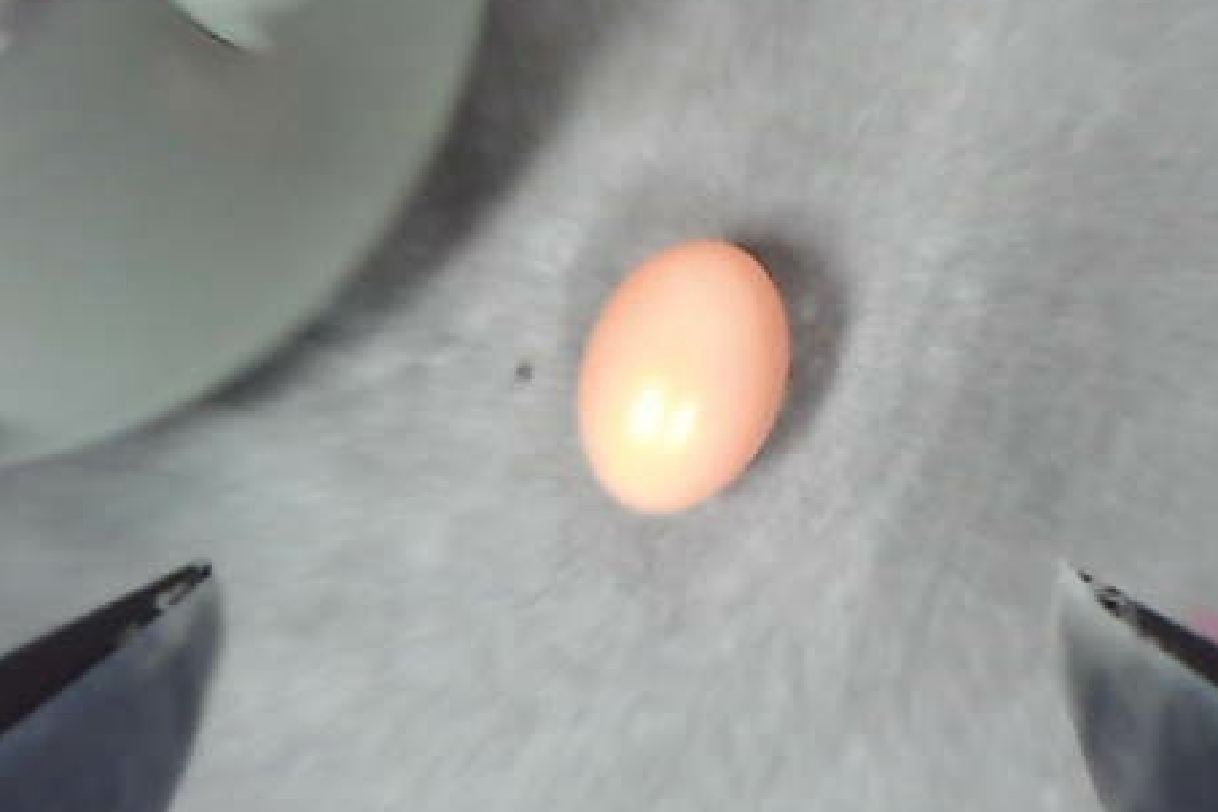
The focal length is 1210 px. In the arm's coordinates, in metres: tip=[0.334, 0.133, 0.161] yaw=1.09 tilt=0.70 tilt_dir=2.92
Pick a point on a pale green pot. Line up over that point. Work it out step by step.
Pale green pot: at (135, 181)
Where the gripper would land: (798, 699)
Error right in the picture ~ -0.105 m
Error up in the picture ~ 0.084 m
Picture right, in the arm's axes = (cos(yaw), sin(yaw)) = (cos(1.09), sin(1.09)) = (0.462, 0.887)
Picture up, in the arm's axes = (-sin(yaw), cos(yaw)) = (-0.887, 0.462)
Move = error right * picture right + error up * picture up = -0.105 * (0.462, 0.887) + 0.084 * (-0.887, 0.462) = (-0.123, -0.054) m
Target = tip + move = (0.334, 0.133) + (-0.123, -0.054) = (0.211, 0.079) m
Distance to move = sqrt((-0.123)**2 + (-0.054)**2) = 0.134 m
Lined up before the move (within 0.02 m)? 0.134 >= 0.02, so no
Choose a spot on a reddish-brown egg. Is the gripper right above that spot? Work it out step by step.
Reddish-brown egg: at (684, 377)
Where the gripper would land: (798, 699)
Error right in the picture ~ -0.018 m
Error up in the picture ~ 0.061 m
Picture right, in the arm's axes = (cos(yaw), sin(yaw)) = (cos(1.09), sin(1.09)) = (0.462, 0.887)
Picture up, in the arm's axes = (-sin(yaw), cos(yaw)) = (-0.887, 0.462)
Move = error right * picture right + error up * picture up = -0.018 * (0.462, 0.887) + 0.061 * (-0.887, 0.462) = (-0.062, 0.012) m
Target = tip + move = (0.334, 0.133) + (-0.062, 0.012) = (0.272, 0.145) m
Distance to move = sqrt((-0.062)**2 + 0.012**2) = 0.063 m
Lined up (within 0.02 m)? 0.063 >= 0.02, so no
